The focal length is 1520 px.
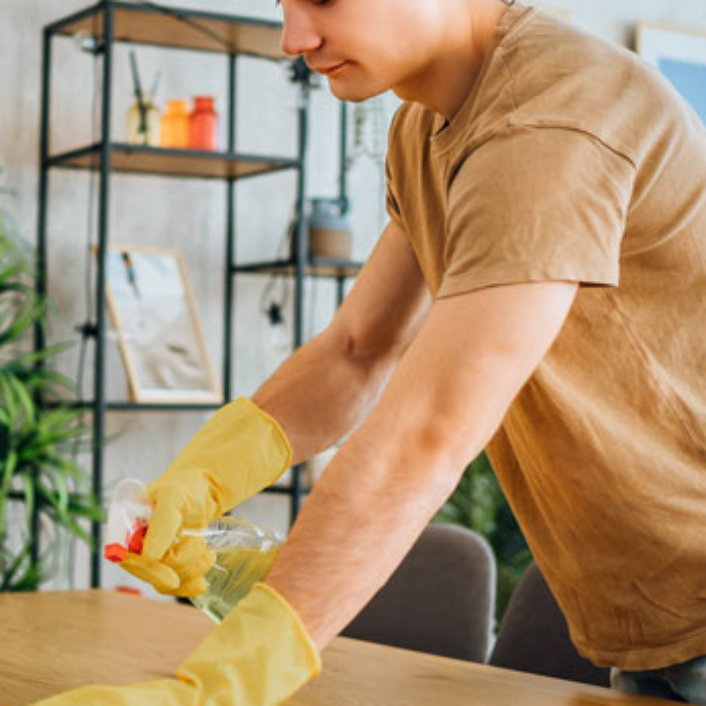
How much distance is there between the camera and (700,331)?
1379 millimetres

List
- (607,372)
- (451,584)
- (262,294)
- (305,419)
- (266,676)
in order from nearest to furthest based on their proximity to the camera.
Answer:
(266,676) < (607,372) < (305,419) < (451,584) < (262,294)

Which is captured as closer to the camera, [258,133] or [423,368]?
[423,368]

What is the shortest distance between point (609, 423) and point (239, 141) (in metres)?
2.80

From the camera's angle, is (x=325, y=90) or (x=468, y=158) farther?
(x=325, y=90)

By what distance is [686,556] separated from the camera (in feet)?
4.49

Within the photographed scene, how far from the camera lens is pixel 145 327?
3.61 metres

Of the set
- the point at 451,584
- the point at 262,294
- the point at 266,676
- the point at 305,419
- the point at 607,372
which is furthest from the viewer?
the point at 262,294

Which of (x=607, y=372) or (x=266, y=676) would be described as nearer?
(x=266, y=676)

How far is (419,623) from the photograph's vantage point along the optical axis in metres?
2.45

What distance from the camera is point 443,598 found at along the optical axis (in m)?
2.43

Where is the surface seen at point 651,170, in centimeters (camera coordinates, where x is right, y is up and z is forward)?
(26, 16, 131)

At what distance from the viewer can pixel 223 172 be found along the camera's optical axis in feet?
12.4

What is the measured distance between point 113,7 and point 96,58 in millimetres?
428

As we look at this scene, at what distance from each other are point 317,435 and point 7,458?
156 centimetres

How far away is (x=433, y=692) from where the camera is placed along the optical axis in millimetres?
1476

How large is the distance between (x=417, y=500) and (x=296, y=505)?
7.96 feet

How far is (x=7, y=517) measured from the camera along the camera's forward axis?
3.63 m

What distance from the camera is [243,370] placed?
157 inches

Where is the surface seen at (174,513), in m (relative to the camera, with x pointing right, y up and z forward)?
(-0.16, -0.15, 1.38)

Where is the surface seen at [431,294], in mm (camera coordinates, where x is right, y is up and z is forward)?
(86, 64, 1663)

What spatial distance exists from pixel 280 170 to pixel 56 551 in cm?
111

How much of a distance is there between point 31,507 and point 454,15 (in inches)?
78.9
